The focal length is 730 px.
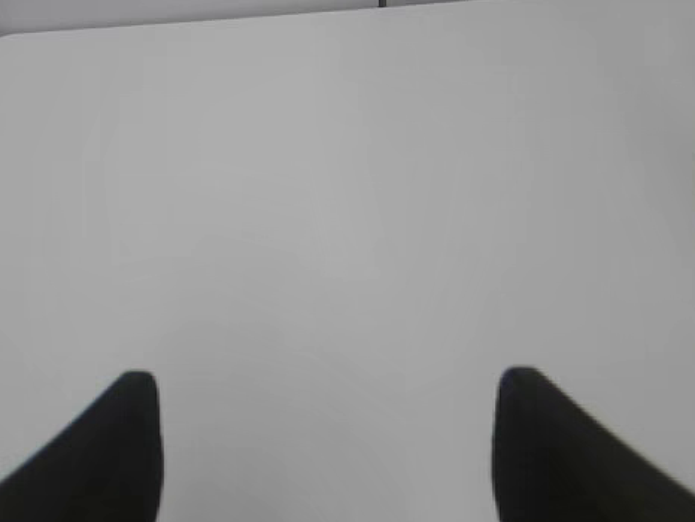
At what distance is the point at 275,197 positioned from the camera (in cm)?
52.1

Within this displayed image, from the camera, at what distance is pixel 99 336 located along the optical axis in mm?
442

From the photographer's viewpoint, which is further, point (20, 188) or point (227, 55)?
point (227, 55)

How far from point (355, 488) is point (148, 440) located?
0.925 feet

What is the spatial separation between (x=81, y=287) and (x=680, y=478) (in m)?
0.36

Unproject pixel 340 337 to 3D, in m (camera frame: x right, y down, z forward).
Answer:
(-0.004, 0.045, 0.438)

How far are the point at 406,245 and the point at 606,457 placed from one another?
395 millimetres

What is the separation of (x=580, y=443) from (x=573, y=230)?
41.5 cm

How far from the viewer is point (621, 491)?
3.38 inches

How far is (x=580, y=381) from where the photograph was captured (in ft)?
1.36

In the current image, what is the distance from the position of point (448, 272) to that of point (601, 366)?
104mm

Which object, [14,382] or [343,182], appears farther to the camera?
[343,182]

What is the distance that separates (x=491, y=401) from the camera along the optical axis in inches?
16.06

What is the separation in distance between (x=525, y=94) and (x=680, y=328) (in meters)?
0.24

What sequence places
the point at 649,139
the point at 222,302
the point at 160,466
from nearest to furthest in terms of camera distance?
1. the point at 160,466
2. the point at 222,302
3. the point at 649,139

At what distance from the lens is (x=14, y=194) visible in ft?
1.74

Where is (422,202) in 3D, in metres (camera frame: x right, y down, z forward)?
(0.053, -0.041, 0.513)

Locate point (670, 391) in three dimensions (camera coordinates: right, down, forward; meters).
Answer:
(0.172, 0.069, 0.411)

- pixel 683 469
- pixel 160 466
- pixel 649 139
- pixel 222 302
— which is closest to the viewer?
pixel 160 466

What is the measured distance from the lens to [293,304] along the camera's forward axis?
45.5 cm

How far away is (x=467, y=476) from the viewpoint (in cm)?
38.0

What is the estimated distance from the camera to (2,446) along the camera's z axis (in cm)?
39.4

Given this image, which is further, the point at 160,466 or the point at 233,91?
the point at 233,91
